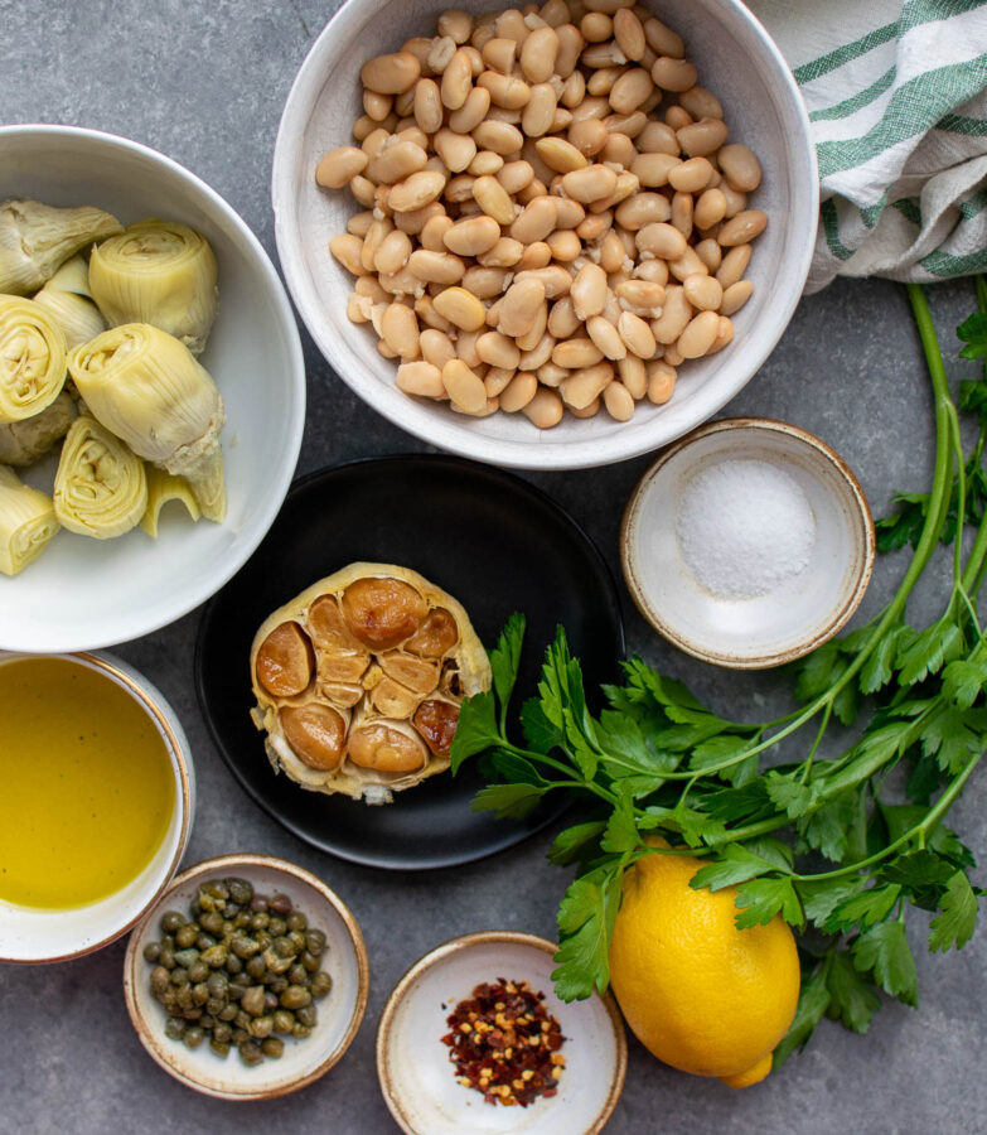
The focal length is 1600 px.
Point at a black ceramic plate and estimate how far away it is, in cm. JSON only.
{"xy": [456, 558], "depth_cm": 51.5}
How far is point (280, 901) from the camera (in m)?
0.522
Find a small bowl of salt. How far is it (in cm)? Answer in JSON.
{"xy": [746, 544], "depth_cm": 50.2}
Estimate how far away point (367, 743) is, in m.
0.501
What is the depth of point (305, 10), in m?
0.505
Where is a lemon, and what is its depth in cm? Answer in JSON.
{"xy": [701, 975], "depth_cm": 47.1}
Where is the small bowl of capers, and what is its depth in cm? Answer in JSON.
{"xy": [247, 979], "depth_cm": 51.8}
